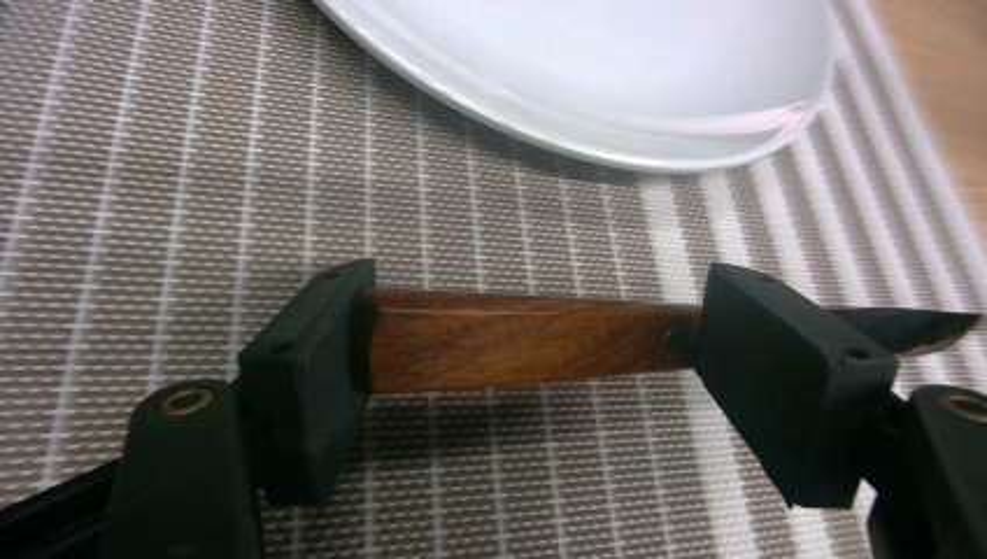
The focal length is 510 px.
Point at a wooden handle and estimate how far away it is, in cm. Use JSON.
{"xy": [455, 341], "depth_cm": 8.1}
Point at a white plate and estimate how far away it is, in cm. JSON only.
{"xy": [676, 87], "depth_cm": 16.1}
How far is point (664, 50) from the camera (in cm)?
16.7
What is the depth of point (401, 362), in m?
0.08
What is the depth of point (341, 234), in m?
0.11
